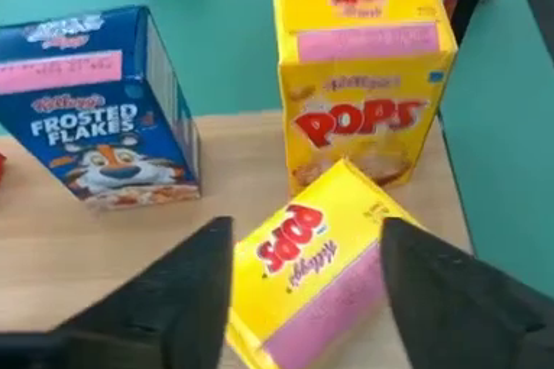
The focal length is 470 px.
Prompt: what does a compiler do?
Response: It translates source code into a lower-level form, such as machine code, that a computer can run.

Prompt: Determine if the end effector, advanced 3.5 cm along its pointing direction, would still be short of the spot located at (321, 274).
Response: No

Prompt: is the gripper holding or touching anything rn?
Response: The gripper's fingers are on either side of a yellow Kellogg's Pops box, but it isn't clear whether they're touching it.

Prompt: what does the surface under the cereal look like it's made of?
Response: It looks like light-colored wood.

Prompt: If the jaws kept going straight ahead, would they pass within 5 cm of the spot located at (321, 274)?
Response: Yes

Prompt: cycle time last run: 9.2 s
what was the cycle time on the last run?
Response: 9.2 s

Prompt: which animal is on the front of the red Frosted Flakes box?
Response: a tiger, but that box is blue

